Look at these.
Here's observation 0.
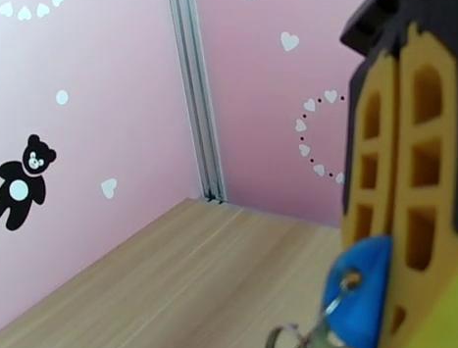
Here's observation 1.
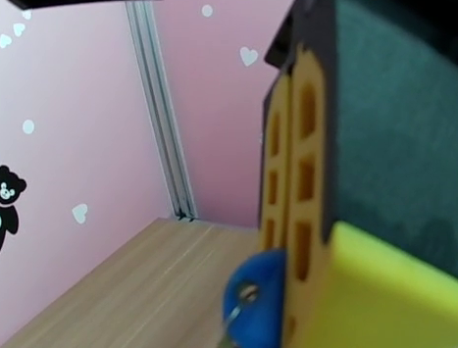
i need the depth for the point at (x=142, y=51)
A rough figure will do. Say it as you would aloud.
Eighty-one centimetres

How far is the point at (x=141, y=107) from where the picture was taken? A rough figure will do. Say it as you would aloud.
Eighty-three centimetres

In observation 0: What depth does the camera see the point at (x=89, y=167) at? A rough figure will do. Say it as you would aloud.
Sixty-eight centimetres

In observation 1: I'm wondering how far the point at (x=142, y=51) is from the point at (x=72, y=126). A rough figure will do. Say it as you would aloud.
Twenty-three centimetres

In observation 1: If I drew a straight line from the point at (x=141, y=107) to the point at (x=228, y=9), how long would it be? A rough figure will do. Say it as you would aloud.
Twenty-seven centimetres

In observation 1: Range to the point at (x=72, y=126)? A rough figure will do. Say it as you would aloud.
Sixty-nine centimetres

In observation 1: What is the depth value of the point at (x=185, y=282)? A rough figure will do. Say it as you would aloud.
Sixty-three centimetres

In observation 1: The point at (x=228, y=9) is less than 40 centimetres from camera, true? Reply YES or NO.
NO

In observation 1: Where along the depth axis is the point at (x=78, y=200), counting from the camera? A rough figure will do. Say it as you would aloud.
Seventy centimetres

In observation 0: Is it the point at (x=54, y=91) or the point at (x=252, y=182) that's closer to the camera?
The point at (x=54, y=91)

